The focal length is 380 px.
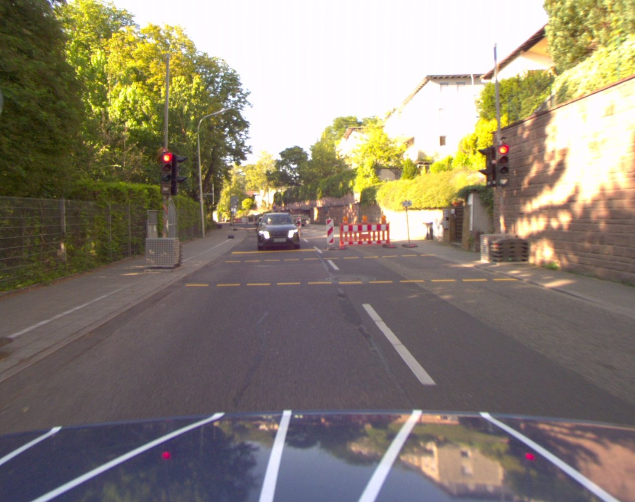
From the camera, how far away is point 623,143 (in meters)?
7.53

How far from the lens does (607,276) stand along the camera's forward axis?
324 inches

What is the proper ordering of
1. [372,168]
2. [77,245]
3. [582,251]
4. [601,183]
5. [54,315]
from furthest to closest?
[372,168] > [77,245] > [582,251] > [601,183] > [54,315]

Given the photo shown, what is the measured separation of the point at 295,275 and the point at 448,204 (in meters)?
9.76

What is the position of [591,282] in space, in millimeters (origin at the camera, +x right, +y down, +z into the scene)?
(5622, 615, 8568)

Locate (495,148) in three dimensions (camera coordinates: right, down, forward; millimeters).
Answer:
(4778, -2810, 10657)

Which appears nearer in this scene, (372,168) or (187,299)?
(187,299)

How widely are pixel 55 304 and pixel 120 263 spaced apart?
6.03 metres

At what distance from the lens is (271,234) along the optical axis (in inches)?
632

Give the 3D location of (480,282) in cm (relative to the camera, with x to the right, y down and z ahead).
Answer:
(360, 66, 906)

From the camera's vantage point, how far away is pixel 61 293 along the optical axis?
779cm

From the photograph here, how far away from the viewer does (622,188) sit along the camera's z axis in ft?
25.1

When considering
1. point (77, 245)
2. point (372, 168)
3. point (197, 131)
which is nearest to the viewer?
point (77, 245)

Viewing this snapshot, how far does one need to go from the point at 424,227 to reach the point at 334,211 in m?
25.0

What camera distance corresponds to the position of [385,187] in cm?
2831

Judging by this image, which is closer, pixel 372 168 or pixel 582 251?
pixel 582 251

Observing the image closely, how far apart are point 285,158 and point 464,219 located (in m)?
62.8

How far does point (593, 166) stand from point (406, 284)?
4509mm

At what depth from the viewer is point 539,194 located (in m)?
10.0

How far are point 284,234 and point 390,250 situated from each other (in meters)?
4.52

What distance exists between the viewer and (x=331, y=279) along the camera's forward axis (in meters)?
9.67

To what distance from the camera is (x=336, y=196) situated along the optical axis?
45.5 meters

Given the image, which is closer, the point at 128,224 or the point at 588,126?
the point at 588,126
